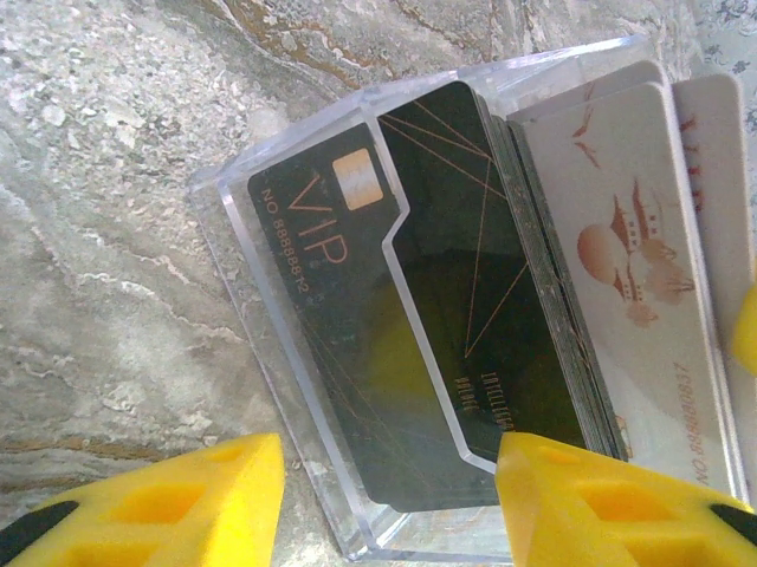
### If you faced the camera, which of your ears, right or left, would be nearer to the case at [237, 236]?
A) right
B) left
A) right

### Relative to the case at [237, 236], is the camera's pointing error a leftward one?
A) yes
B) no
B) no

